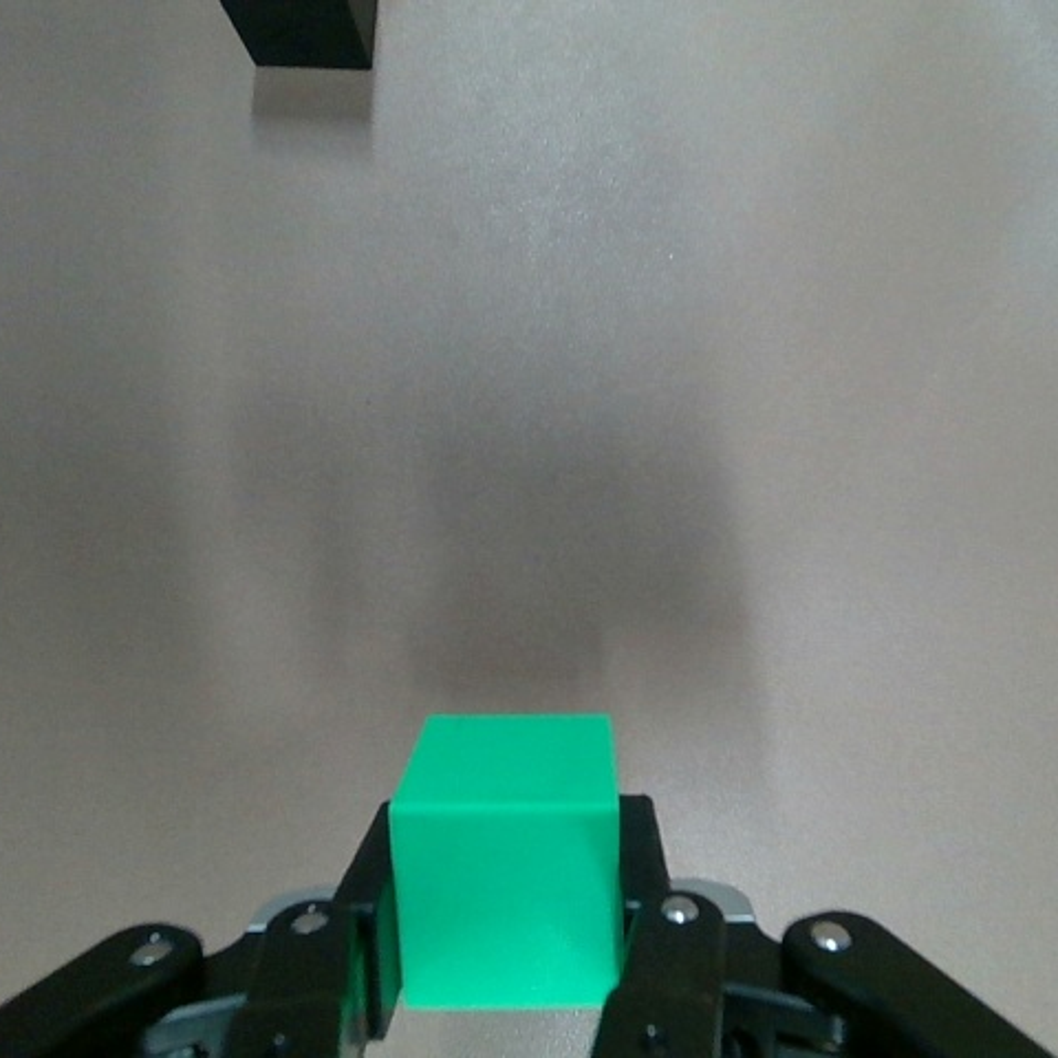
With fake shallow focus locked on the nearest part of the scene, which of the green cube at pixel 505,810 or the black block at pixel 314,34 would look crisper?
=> The green cube
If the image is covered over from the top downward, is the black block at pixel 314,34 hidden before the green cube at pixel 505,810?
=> Yes
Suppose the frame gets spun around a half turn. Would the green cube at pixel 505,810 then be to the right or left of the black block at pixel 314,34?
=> Left
